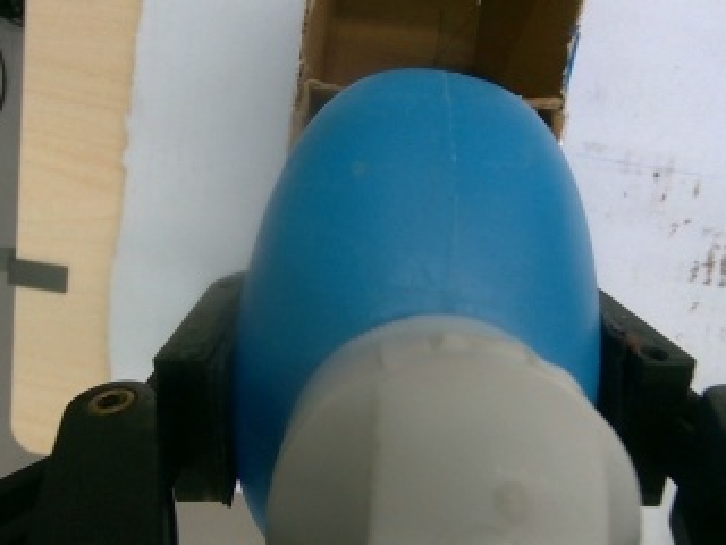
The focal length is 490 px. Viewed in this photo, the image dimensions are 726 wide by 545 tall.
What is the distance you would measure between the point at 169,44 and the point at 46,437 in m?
0.321

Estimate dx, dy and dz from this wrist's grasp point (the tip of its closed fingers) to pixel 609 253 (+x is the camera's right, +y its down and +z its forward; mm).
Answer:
(173, -22, 248)

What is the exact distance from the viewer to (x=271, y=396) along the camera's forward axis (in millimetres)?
73

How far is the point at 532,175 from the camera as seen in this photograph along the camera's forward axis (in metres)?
0.079

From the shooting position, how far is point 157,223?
0.352 meters

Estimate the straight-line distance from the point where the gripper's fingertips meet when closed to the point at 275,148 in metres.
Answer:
0.260

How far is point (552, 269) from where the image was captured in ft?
0.249

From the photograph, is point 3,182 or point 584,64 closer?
point 584,64

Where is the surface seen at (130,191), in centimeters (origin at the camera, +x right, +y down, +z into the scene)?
(-16.7, -5.8, 34.9)

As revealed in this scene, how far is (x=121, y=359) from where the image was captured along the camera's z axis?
14.48 inches

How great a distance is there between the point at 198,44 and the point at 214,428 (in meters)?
0.328

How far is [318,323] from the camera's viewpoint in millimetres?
70

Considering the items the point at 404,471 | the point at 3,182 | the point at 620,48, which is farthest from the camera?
the point at 3,182

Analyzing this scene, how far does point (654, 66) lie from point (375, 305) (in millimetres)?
367

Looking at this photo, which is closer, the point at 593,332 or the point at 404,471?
the point at 404,471

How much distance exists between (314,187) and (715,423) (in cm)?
6.4

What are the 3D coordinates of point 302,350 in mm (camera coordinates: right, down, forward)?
(-9, 11, 70)

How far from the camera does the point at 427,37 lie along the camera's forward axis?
13.00 inches

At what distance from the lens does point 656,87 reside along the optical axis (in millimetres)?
343

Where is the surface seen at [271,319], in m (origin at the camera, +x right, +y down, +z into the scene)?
(-0.014, 0.007, 0.074)

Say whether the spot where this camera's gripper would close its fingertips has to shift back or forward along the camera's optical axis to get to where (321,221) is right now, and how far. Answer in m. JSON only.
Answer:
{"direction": "back", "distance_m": 0.039}

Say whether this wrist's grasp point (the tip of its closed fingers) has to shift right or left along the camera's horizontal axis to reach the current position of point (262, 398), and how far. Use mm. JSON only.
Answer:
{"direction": "left", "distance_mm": 22}

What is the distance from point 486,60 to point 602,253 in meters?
0.164

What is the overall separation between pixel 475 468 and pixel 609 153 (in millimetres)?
358

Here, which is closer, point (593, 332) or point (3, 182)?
point (593, 332)

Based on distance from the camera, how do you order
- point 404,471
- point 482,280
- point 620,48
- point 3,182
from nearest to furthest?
point 404,471, point 482,280, point 620,48, point 3,182

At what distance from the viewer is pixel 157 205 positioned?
0.350 m
